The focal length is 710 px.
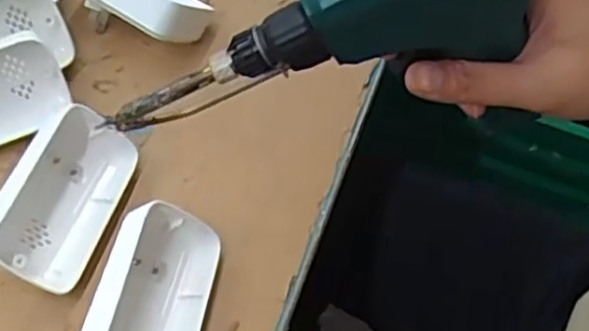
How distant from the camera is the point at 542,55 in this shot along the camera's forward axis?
314mm

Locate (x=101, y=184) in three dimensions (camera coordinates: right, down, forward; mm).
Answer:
(-114, 10, 419)

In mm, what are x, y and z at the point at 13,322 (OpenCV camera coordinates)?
(-152, 84, 394)

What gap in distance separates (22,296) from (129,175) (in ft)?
0.282

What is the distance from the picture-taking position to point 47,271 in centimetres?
39.8

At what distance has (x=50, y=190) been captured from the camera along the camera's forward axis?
15.92 inches

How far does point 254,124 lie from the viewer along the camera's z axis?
439mm

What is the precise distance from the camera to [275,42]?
27.5 cm

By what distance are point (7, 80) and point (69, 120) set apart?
0.219ft

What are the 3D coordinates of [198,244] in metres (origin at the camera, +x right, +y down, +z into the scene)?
(-0.053, 0.043, 0.397)

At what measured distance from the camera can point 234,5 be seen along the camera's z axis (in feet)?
1.585

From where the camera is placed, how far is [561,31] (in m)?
0.316

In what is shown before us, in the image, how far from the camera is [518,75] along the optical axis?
1.027ft

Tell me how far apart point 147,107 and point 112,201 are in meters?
0.129

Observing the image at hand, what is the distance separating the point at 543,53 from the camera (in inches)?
12.38

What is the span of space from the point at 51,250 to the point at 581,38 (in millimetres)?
299

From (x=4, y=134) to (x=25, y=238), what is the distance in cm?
8.6
